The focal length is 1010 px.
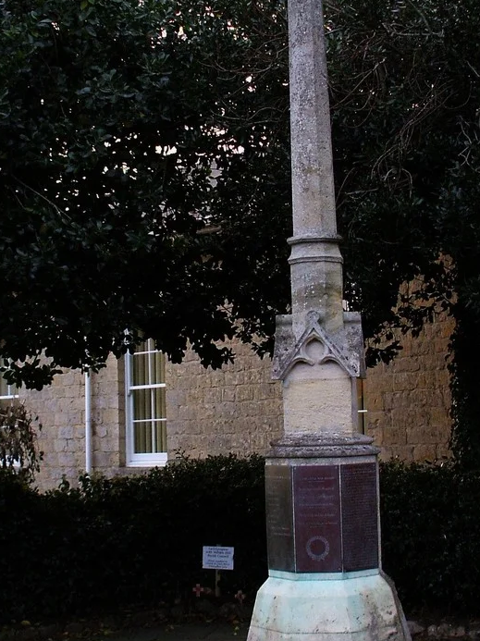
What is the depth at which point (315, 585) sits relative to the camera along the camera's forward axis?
5.14 meters

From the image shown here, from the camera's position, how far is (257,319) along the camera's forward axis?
10.1 metres

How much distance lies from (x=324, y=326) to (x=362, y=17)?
4181 mm

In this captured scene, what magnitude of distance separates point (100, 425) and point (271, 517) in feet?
38.6

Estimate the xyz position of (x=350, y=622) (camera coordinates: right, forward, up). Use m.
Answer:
(0.55, 5.03, -1.52)

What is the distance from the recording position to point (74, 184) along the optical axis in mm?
8244

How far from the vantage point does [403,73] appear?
8.62 meters

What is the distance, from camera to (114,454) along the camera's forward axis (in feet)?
54.6

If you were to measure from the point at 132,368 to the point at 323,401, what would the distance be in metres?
11.8

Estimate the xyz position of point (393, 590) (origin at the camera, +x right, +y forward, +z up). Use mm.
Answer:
(827, 5370, -1457)

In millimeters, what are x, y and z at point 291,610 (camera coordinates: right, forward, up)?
(264, 5111, -1483)

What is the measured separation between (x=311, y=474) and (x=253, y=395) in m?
9.69

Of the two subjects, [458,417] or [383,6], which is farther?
[458,417]

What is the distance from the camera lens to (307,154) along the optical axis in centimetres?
544

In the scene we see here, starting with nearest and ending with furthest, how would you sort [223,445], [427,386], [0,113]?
[0,113] < [427,386] < [223,445]

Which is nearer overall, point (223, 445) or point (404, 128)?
point (404, 128)

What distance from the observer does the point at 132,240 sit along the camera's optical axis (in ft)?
25.6

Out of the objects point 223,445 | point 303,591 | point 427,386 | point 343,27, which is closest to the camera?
point 303,591

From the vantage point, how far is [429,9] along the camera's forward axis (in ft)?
26.7

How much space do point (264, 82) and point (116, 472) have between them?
902 centimetres

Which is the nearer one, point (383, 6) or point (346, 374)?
point (346, 374)

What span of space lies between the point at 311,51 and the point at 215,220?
418 centimetres

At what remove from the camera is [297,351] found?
529 centimetres
